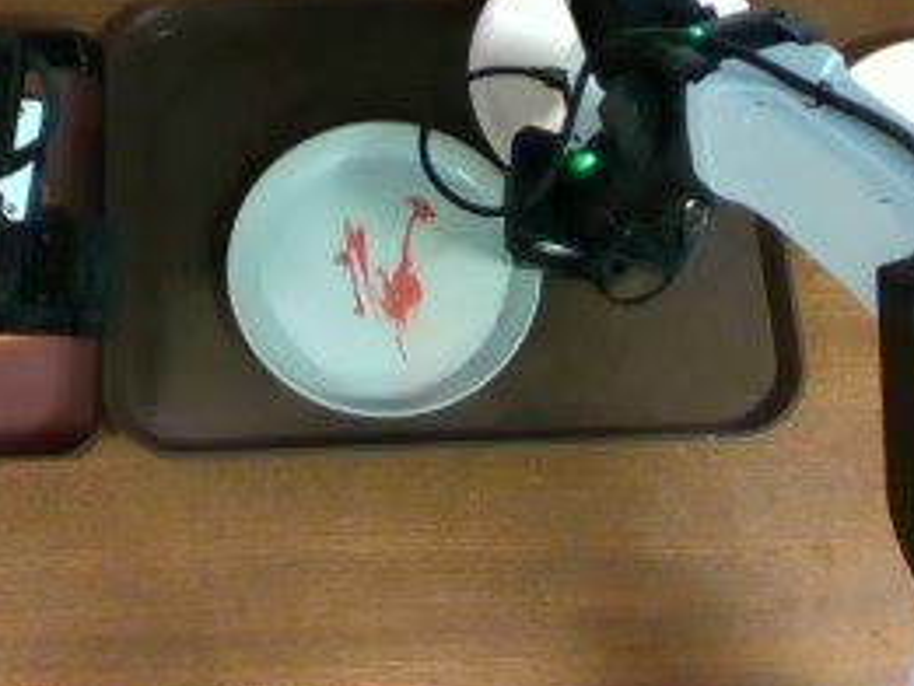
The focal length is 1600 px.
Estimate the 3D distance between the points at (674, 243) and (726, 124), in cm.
21.9
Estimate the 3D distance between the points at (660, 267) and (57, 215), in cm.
32.0
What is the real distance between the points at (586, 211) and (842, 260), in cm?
24.5
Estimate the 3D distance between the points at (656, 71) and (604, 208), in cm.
13.3
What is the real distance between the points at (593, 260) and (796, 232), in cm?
22.9
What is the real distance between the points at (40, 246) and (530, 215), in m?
0.255
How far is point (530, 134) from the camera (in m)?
0.861
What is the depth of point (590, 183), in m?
0.819
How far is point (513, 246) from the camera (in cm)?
85.2
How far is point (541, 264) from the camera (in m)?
0.865
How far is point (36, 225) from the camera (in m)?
0.819
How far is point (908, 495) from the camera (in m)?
0.535
